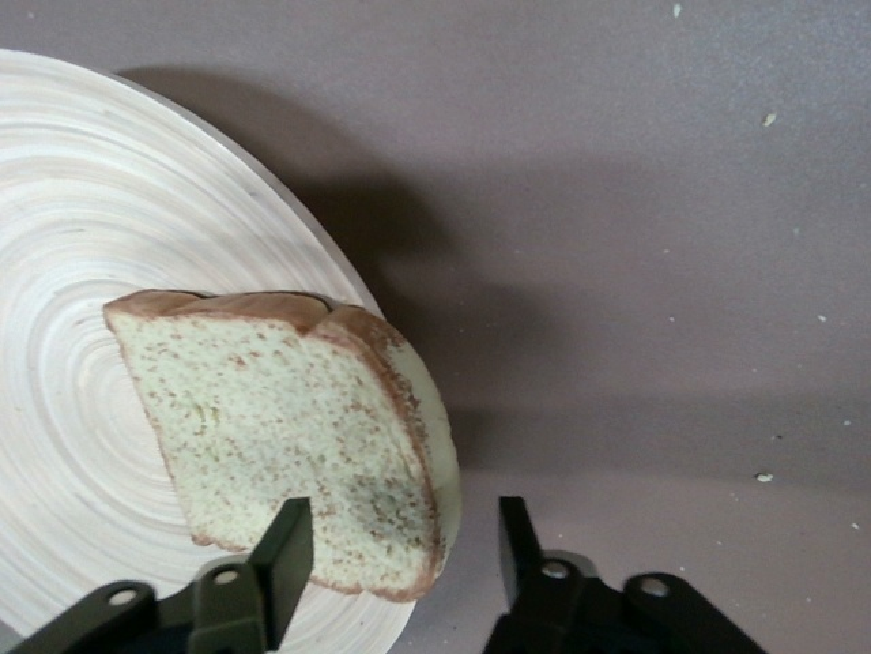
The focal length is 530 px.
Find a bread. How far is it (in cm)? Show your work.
Location: (274, 424)
Edges: (246, 293), (366, 592)
Size in pixels = √((366 - 246)² + (592 - 293)²) = 322 px
True size ≈ 11.4 cm
Depth = focal length · true size / size in pixels = 530 · 11.4 / 322 = 18.8 cm
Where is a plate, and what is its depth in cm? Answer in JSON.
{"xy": [82, 273], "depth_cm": 21.9}
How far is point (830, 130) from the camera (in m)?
0.148
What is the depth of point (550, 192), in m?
0.174
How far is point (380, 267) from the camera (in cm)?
20.0
